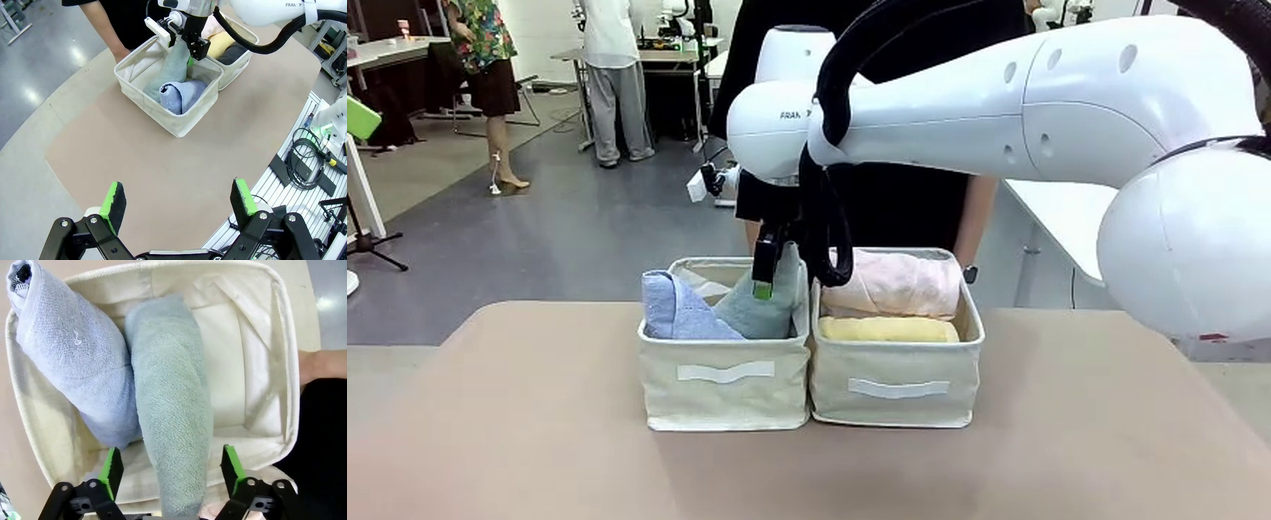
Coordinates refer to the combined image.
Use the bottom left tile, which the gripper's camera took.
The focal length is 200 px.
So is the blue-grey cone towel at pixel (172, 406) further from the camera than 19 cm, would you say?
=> no
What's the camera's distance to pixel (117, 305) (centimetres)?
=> 21.2 cm
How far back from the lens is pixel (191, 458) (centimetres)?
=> 12.7 cm
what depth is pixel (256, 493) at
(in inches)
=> 3.3 in
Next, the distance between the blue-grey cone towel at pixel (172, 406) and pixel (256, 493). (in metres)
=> 0.085 m
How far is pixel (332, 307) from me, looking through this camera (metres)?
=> 1.156 m
